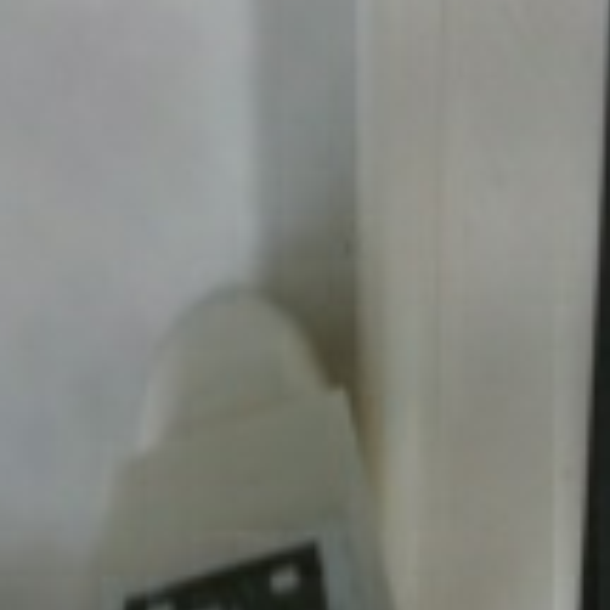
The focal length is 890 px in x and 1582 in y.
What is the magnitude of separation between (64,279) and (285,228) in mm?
35

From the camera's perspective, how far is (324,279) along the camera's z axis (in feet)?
0.464

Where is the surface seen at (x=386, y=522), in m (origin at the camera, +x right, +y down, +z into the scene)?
(0.011, 0.017, 0.122)

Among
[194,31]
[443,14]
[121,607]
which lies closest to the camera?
[121,607]

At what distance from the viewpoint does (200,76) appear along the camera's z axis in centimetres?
13.5

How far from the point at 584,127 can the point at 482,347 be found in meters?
0.020

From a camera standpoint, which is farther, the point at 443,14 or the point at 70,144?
the point at 70,144

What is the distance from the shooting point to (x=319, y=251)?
141 millimetres

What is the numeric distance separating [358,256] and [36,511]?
0.186 ft

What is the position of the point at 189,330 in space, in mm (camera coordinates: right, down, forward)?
(-18, 2, 137)

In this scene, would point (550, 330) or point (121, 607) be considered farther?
point (550, 330)

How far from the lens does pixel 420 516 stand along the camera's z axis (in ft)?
0.399

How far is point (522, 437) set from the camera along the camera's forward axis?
4.77 inches

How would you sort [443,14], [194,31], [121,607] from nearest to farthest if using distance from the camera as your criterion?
[121,607]
[443,14]
[194,31]

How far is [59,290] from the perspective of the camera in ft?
0.449

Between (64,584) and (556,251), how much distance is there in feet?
0.268

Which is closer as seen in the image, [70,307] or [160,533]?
[160,533]

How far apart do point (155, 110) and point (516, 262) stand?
0.055m

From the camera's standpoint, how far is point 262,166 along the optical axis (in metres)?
0.138

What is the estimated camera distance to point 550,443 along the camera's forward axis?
12.2 centimetres

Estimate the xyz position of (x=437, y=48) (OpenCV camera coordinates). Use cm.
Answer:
(1.6, -1.8, 11.3)

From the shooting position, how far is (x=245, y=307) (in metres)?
0.137
